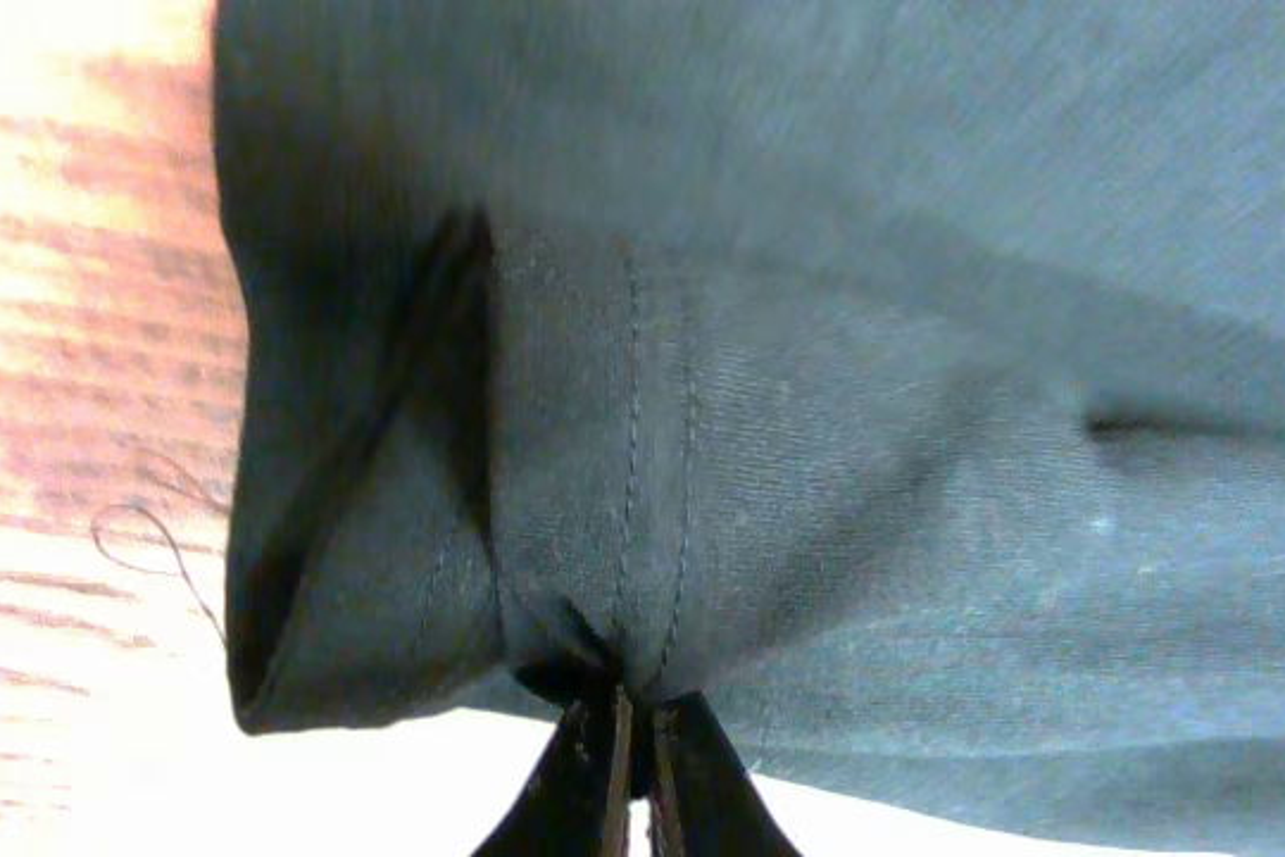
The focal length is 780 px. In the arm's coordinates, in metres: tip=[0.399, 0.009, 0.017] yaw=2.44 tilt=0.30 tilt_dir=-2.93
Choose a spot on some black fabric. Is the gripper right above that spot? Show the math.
Black fabric: at (888, 436)
Spot straight below the gripper: (609, 619)
Offset right in the image ≈ 0.037 m
Offset up in the image ≈ 0.030 m
Image right, in the arm's axes = (cos(yaw), sin(yaw)) = (cos(2.44), sin(2.44)) = (-0.764, 0.645)
Image up, in the arm's axes = (-sin(yaw), cos(yaw)) = (-0.645, -0.764)
Move = offset right × image right + offset up × image up = 0.037 × (-0.764, 0.645) + 0.030 × (-0.645, -0.764) = (-0.048, 0.001) m
Goal = tip + move = (0.399, 0.009) + (-0.048, 0.001) = (0.351, 0.010) m
Length of the move = √((-0.048)² + 0.001²) = 0.048 m
Lined up (within 0.02 m)? 0.048 ≥ 0.02, so no
